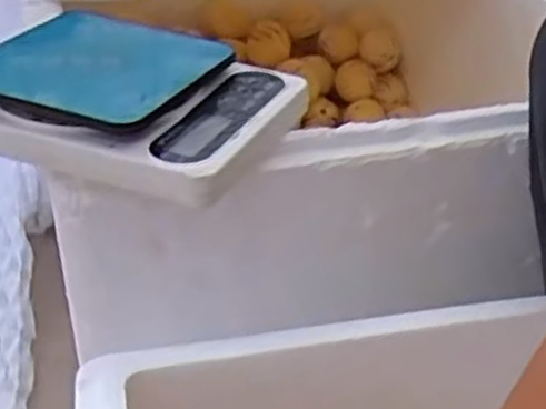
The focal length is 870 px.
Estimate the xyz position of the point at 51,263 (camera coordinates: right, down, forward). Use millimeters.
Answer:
(-245, 66, 996)

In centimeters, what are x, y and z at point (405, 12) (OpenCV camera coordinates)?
(14.5, -21.1, 94.5)

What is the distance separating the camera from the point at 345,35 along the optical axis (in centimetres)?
104.0

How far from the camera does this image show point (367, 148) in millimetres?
525

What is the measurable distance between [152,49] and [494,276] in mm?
281

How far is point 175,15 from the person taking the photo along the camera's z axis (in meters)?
0.938

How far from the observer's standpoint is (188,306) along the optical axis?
21.30 inches

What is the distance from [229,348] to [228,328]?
0.093m

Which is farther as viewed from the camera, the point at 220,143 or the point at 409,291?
the point at 409,291

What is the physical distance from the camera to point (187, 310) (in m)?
0.542

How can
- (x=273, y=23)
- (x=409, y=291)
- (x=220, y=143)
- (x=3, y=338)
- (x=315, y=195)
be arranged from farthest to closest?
(x=273, y=23), (x=3, y=338), (x=409, y=291), (x=315, y=195), (x=220, y=143)

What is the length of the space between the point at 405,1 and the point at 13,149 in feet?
1.823

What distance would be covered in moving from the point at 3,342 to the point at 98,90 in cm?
39.1

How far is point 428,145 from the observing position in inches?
20.98

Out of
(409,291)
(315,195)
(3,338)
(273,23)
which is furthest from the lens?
(273,23)

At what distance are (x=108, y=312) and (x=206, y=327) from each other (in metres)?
0.062

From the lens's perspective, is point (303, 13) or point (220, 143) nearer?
point (220, 143)

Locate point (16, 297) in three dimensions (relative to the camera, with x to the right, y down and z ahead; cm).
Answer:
(-23.3, 8.5, 82.0)

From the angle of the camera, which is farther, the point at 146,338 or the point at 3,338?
the point at 3,338

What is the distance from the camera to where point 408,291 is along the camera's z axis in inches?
23.18

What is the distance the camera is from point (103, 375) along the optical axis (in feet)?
1.477

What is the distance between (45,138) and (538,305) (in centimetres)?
28.9

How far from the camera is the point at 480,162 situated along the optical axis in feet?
1.774
